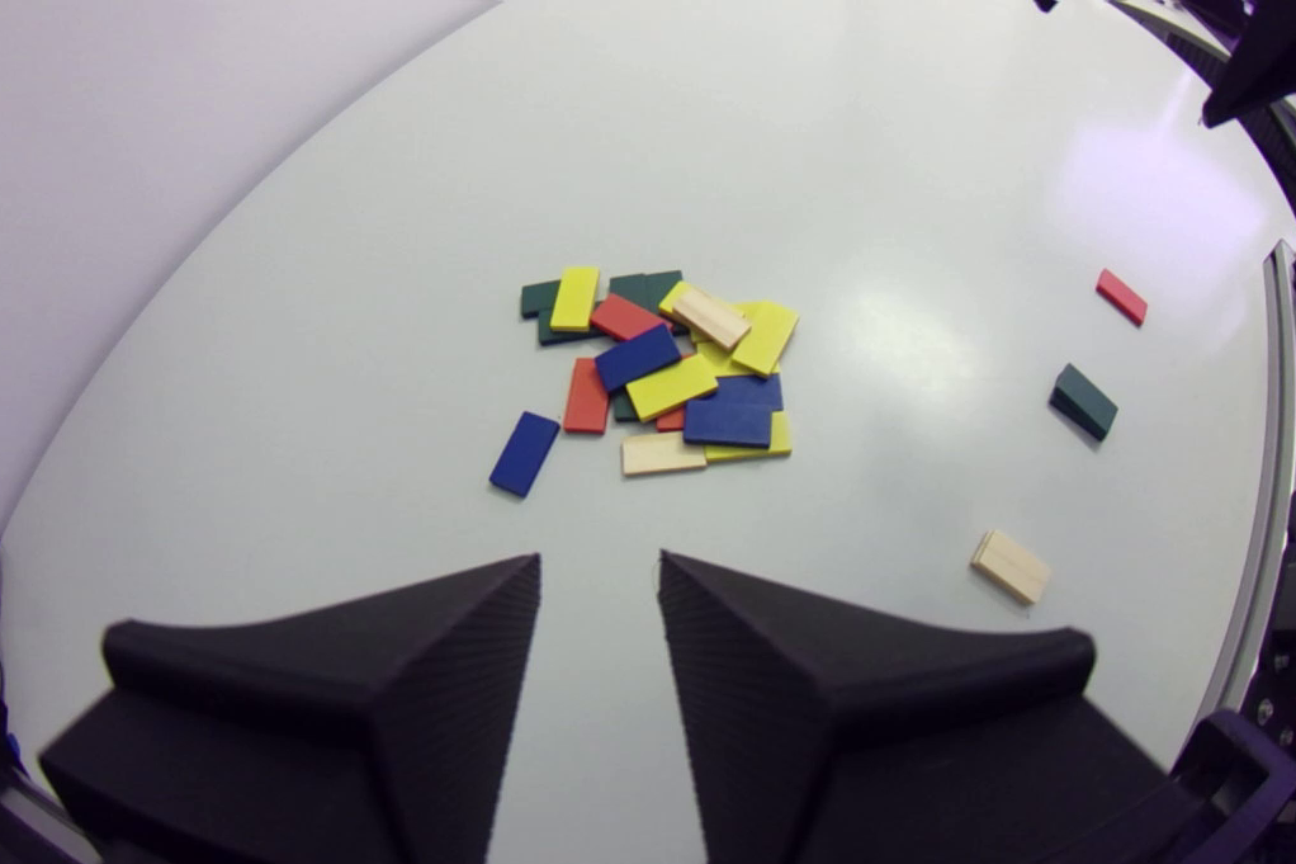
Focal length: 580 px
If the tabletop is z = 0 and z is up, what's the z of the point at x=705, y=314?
It's 16mm up.
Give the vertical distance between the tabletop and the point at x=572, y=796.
It's 0mm up.
